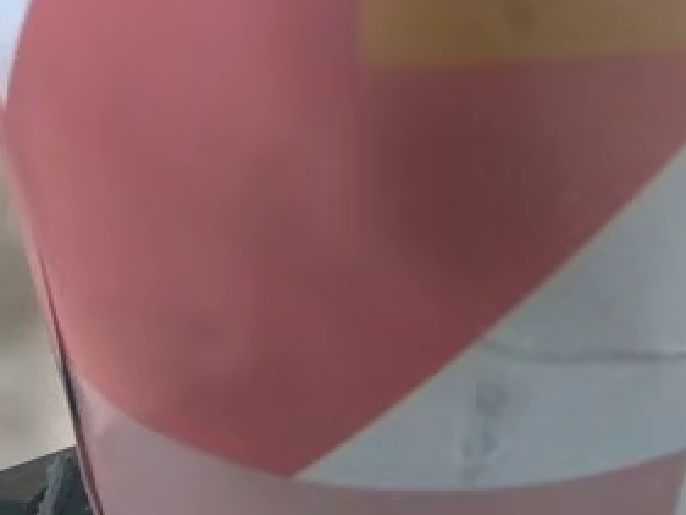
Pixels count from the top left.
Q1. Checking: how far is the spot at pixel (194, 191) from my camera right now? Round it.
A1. Close to 2 in.

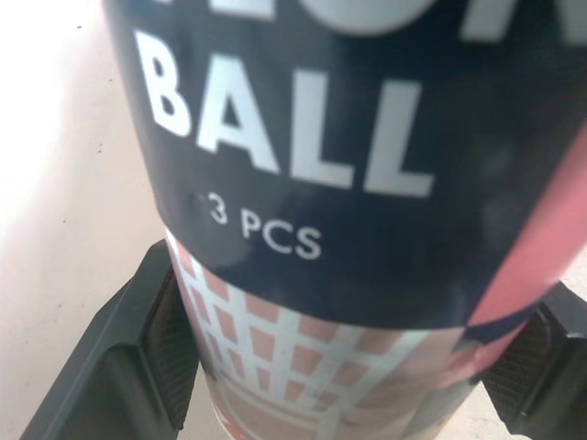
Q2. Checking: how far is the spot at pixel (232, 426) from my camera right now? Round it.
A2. Close to 3 in.

